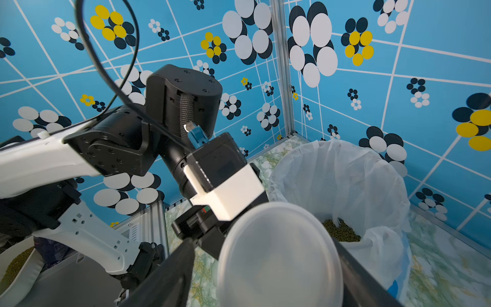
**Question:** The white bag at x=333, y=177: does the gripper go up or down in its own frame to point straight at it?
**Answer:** down

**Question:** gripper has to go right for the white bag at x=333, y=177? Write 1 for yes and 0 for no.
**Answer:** 1

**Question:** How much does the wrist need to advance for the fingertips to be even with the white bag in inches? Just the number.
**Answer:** 12.0

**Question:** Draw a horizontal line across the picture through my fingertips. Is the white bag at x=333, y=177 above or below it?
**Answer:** above

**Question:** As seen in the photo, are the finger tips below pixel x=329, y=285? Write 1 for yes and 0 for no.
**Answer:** 0

